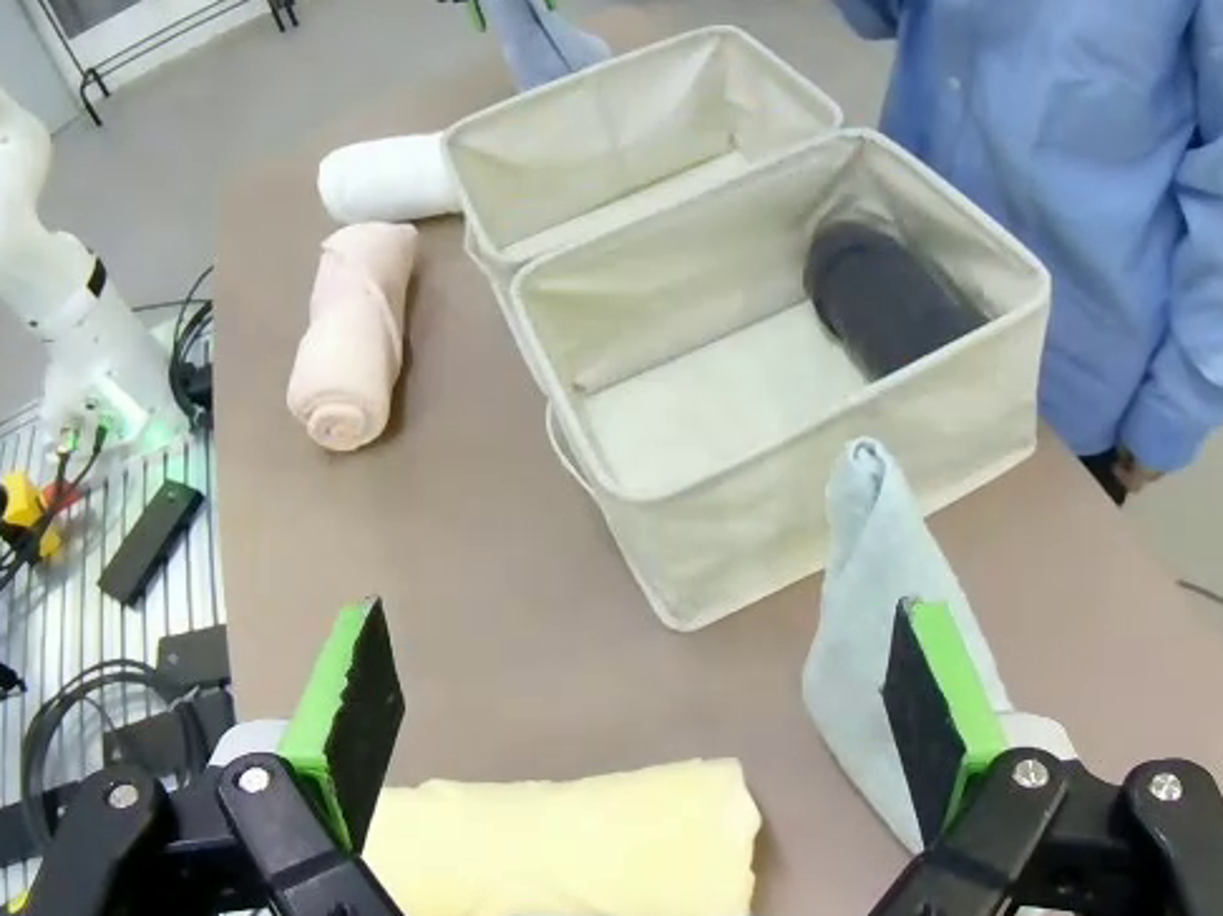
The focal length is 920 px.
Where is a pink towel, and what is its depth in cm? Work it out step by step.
Pixel: (351, 353)
Endpoints: (309, 322), (402, 345)
Apparent size = sqrt((402 - 309)^2 + (345 - 322)^2) = 96 px
Actual size ≈ 7.8 cm
Depth = focal length * actual size / apparent size = 920 * 7.8 / 96 = 74.8 cm
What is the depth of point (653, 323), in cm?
66.7
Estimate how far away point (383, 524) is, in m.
0.66
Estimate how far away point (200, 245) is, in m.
2.65
